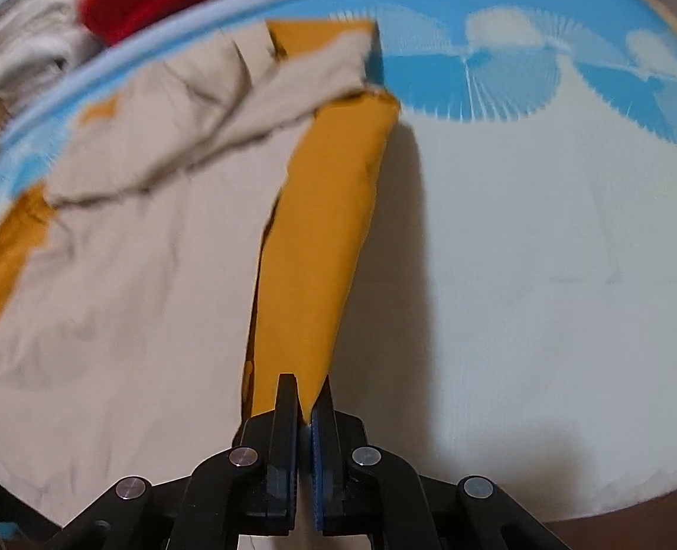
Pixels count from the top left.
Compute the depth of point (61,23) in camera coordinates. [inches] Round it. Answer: Approximately 25 inches.
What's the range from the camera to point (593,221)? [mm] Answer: Approximately 285 millimetres.
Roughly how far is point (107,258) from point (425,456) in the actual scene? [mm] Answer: Approximately 385 millimetres.
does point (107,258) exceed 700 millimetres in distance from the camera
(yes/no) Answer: No.
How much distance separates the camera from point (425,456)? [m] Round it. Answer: Approximately 0.24 metres.
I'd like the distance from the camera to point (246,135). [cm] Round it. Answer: Approximately 41 centimetres.
